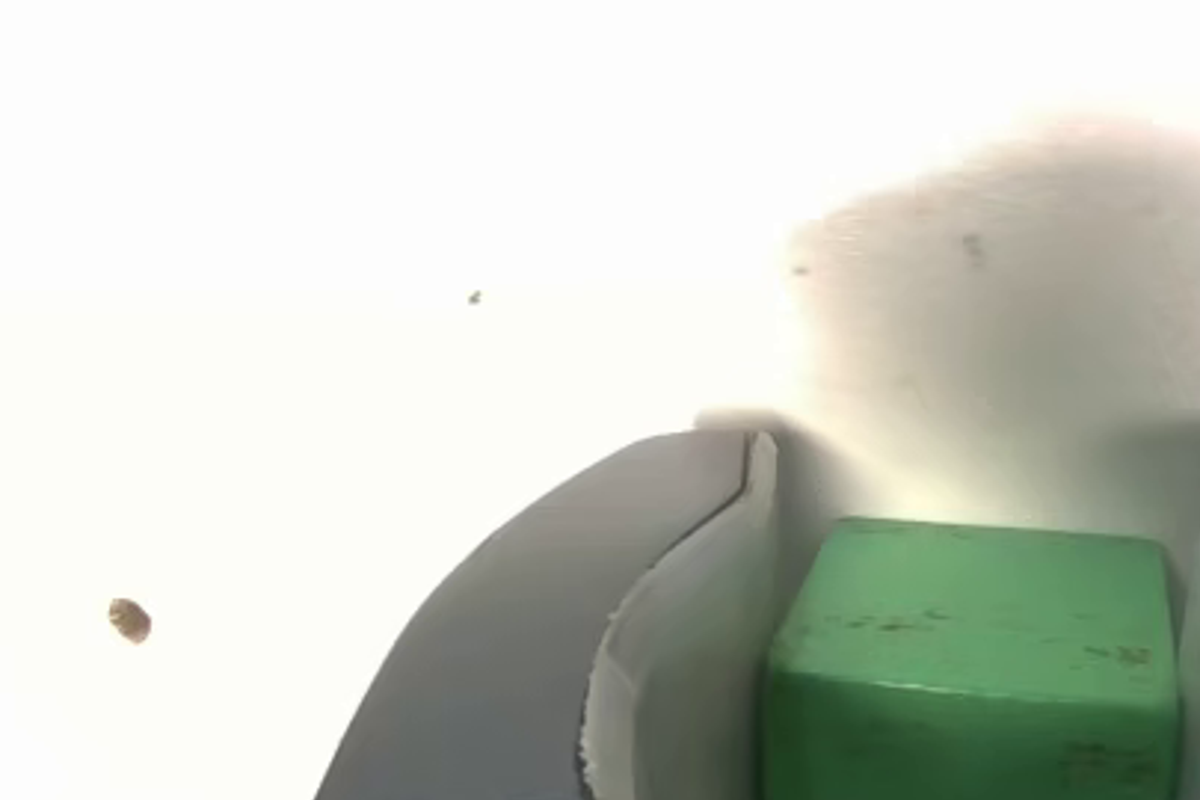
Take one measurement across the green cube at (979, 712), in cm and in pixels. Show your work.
Physical span ≈ 4.0 cm
Edges: (762, 712), (1177, 712)
Apparent span = 1177 - 762 = 415 px
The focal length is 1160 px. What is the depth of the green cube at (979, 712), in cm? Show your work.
Distance from the camera = focal length * physical span / apparent span = 1160 * 4.0 / 415 = 11.2 cm
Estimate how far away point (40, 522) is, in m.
0.186
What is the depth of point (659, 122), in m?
0.137
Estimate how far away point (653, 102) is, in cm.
13.6
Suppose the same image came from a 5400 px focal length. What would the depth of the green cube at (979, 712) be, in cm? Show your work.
Distance from the camera = focal length * physical span / apparent span = 5400 * 4.0 / 415 = 52.0 cm
